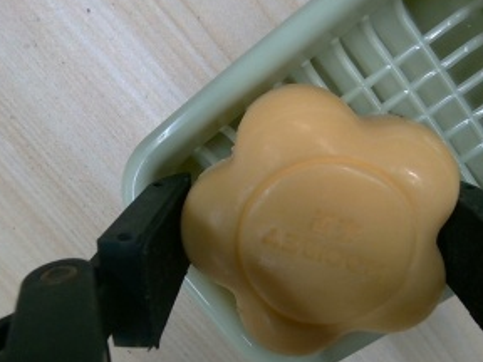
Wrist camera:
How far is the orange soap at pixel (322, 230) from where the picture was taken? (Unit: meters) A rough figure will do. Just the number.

0.07

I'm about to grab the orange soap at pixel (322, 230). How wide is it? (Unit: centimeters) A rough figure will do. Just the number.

6

